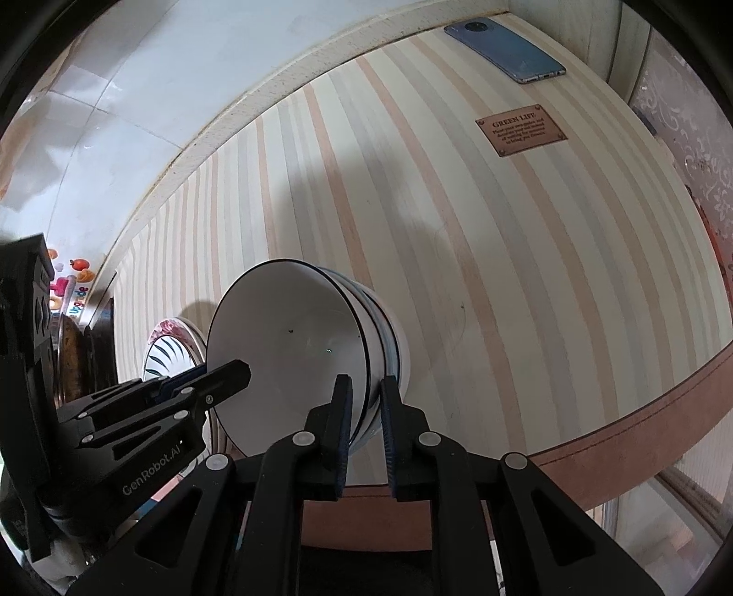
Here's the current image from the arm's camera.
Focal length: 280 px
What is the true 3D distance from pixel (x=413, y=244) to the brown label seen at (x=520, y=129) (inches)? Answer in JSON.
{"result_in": 6.0}
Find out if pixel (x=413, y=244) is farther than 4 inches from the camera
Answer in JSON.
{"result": true}
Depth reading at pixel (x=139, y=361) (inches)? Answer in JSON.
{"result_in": 15.9}
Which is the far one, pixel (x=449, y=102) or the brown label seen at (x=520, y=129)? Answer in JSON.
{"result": "pixel (x=449, y=102)"}
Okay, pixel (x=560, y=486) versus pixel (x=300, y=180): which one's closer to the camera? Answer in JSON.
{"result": "pixel (x=560, y=486)"}
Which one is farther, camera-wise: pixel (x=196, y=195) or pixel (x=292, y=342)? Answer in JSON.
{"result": "pixel (x=196, y=195)"}
